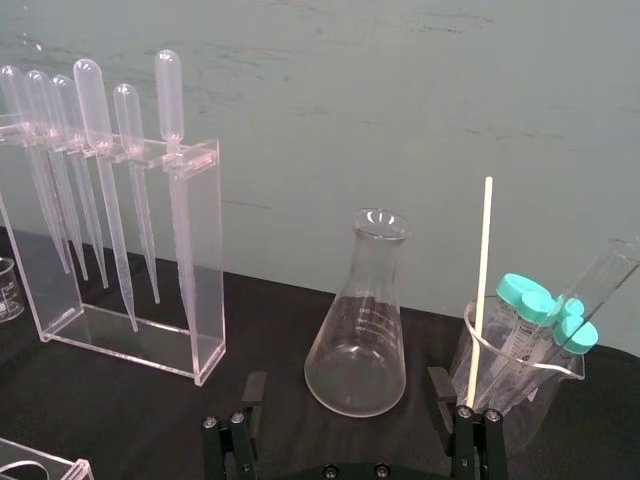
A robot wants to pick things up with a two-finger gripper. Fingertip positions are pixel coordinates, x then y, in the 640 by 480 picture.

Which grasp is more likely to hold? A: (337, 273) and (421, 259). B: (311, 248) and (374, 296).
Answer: A

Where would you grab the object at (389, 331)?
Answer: [[330, 262], [418, 278]]

